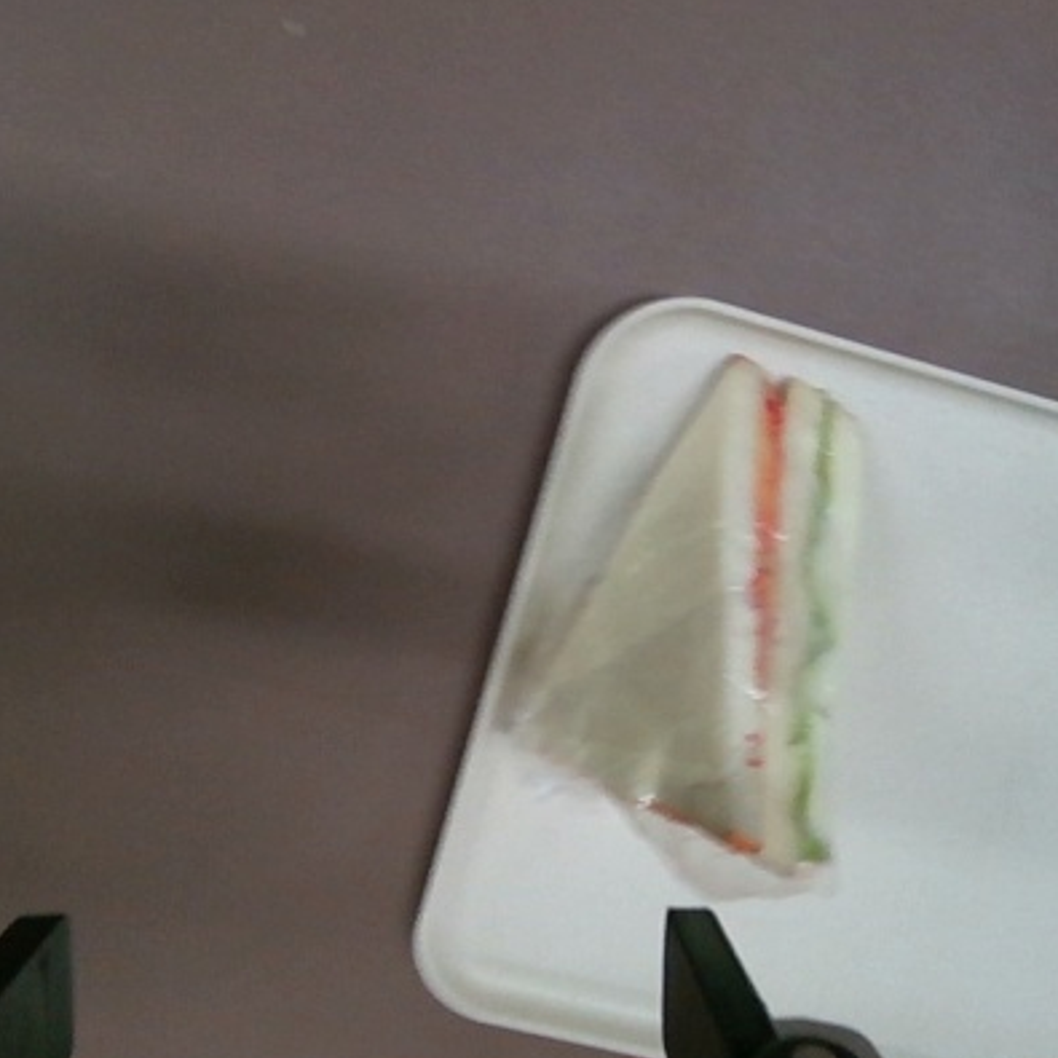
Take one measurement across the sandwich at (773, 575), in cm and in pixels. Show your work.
True span ≈ 14.0 cm
Edges: (661, 816), (848, 418)
Span in pixels = √((848 - 661)² + (816 - 418)²) = 440 px
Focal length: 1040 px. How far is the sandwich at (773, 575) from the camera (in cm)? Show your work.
Depth = focal length × true span / span in pixels = 1040 × 14.0 / 440 = 33.1 cm
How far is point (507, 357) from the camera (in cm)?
33.2
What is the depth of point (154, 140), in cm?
31.6
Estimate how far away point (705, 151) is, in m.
0.318
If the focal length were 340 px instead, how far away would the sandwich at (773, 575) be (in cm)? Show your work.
Depth = focal length × true span / span in pixels = 340 × 14.0 / 440 = 10.8 cm
